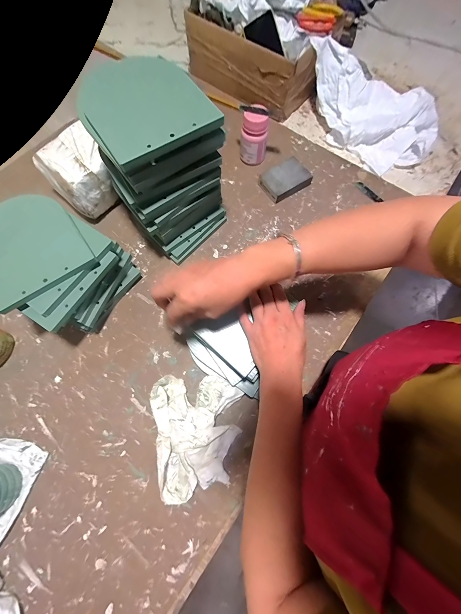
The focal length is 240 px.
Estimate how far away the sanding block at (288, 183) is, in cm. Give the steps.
Edges: (263, 190), (305, 167)
Actual span ≈ 10.6 cm
Span in pixels = sqrt((305 - 263)^2 + (190 - 167)^2) = 48 px
Depth = focal length * actual span / span in pixels = 240 * 10.6 / 48 = 53.0 cm
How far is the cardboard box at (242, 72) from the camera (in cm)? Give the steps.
Edges: (187, 47), (314, 86)
Actual span ≈ 33.4 cm
Span in pixels = sqrt((314 - 187)^2 + (86 - 47)^2) = 133 px
Depth = focal length * actual span / span in pixels = 240 * 33.4 / 133 = 60.3 cm
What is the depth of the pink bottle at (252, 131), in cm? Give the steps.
Edges: (257, 104), (250, 165)
Actual span ≈ 13.6 cm
Span in pixels = sqrt((257 - 250)^2 + (165 - 104)^2) = 61 px
Depth = focal length * actual span / span in pixels = 240 * 13.6 / 61 = 53.5 cm
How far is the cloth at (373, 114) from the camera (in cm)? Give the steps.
Edges: (315, 73), (436, 140)
Actual span ≈ 32.0 cm
Span in pixels = sqrt((436 - 315)^2 + (140 - 73)^2) = 138 px
Depth = focal length * actual span / span in pixels = 240 * 32.0 / 138 = 55.7 cm
